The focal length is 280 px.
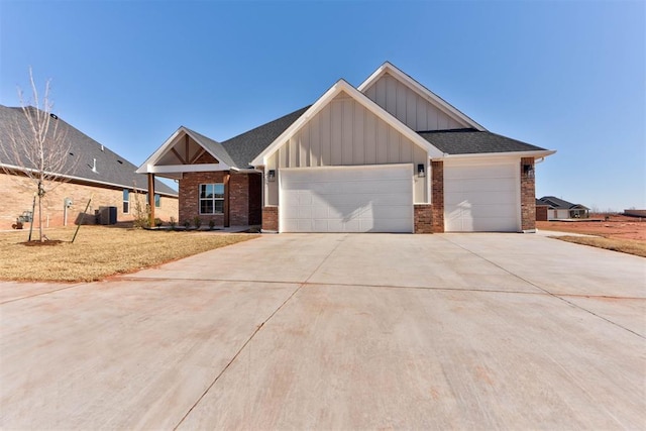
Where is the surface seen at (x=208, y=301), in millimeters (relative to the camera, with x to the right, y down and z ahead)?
(-1446, 1083, 3475)

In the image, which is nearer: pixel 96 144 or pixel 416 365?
pixel 416 365

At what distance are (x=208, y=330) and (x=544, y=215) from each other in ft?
138

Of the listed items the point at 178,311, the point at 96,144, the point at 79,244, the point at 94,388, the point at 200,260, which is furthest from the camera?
the point at 96,144

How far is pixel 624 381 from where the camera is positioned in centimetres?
190

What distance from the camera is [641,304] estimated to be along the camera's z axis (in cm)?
336

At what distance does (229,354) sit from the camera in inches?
88.5

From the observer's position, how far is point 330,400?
1.71 meters

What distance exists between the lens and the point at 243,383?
1893mm

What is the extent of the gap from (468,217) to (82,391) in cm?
1239

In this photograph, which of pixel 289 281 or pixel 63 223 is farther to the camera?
pixel 63 223

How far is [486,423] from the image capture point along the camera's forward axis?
1.53 m

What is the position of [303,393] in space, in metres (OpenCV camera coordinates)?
(-0.13, 1.15, 1.78)

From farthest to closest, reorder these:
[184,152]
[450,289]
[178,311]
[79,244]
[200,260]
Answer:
[184,152] → [79,244] → [200,260] → [450,289] → [178,311]

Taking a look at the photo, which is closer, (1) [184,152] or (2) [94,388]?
(2) [94,388]

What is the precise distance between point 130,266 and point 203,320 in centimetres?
342

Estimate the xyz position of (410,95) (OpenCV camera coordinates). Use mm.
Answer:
(4377, -6021, 13805)

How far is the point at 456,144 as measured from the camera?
39.0ft

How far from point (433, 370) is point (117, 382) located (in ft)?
7.36

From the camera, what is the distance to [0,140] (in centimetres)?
1344

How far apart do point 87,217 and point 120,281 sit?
17190mm

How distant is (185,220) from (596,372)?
16.9m

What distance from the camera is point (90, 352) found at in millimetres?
2289
